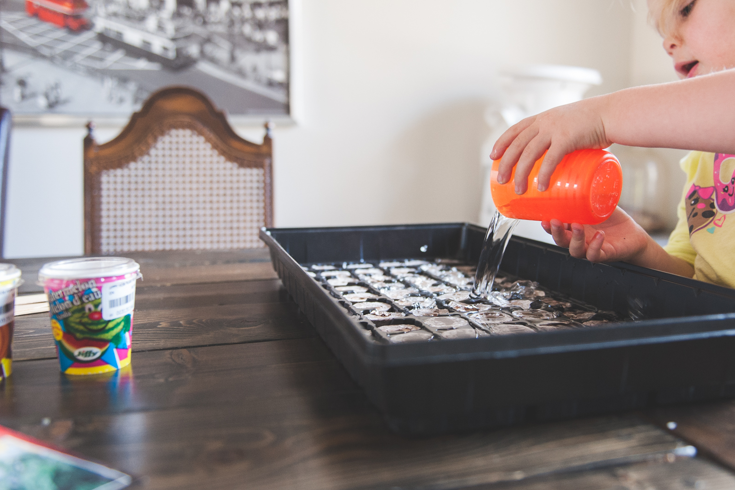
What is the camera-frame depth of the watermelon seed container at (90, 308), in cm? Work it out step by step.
Edge pixels: (88, 257), (88, 374)
Real span across the view ~ 10.5 cm
Span in pixels = 374 - 257 = 117 px
Focal length ~ 590 px
Distance = focal length * real span / span in pixels = 590 * 10.5 / 117 = 52.9 cm
